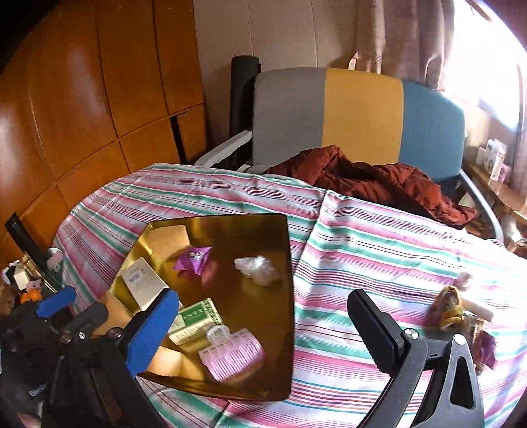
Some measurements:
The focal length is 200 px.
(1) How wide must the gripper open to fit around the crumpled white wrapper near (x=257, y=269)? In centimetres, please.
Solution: 3.7 cm
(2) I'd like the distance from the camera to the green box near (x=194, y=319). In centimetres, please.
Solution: 22.5 cm
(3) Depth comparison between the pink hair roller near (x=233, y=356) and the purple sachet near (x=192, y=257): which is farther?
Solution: The purple sachet
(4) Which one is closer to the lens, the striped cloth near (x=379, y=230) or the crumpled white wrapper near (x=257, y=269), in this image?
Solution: The crumpled white wrapper
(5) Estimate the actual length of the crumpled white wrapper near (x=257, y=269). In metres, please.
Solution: 0.057 m
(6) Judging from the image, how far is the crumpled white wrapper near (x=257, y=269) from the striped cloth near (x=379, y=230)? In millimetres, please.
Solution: 263 mm
